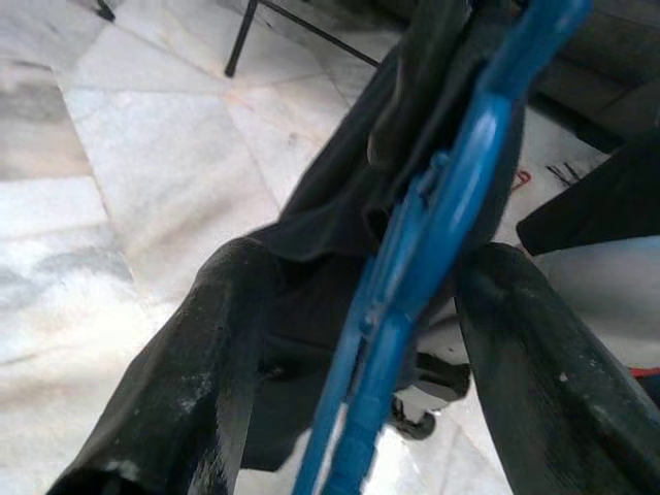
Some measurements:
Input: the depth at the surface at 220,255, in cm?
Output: About 8.9 centimetres from the camera.
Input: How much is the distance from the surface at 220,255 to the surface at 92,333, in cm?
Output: Best guess: 70.9 centimetres.
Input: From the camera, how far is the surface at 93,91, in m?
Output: 0.886 metres, roughly.
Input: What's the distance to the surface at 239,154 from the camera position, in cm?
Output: Its depth is about 90.7 centimetres.
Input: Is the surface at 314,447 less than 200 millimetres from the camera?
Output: Yep
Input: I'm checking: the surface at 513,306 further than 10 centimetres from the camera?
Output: Nope
